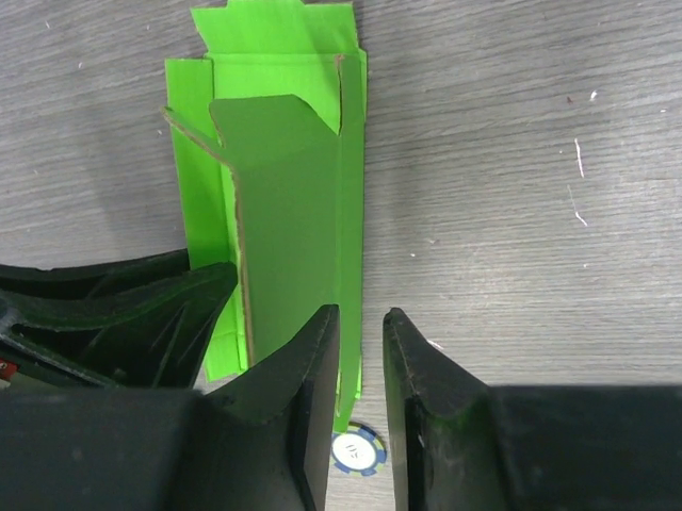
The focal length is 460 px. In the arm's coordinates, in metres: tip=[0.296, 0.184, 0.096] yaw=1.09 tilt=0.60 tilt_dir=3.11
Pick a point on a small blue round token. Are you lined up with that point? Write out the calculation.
Small blue round token: pixel (358, 447)
Going straight down, the gripper lands at: (410, 243)
Error right in the picture ≈ -0.029 m
Error up in the picture ≈ -0.133 m
Picture right, in the arm's axes = (cos(yaw), sin(yaw)) = (cos(1.09), sin(1.09)) = (0.462, 0.887)
Picture up, in the arm's axes = (-sin(yaw), cos(yaw)) = (-0.887, 0.462)
Move = error right * picture right + error up * picture up = -0.029 * (0.462, 0.887) + (-0.133) * (-0.887, 0.462) = (0.105, -0.087) m
Target = tip + move = (0.296, 0.184) + (0.105, -0.087) = (0.401, 0.097) m
Length of the move = sqrt(0.105^2 + (-0.087)^2) = 0.136 m
Lined up (within 0.02 m)? 0.136 >= 0.02, so no
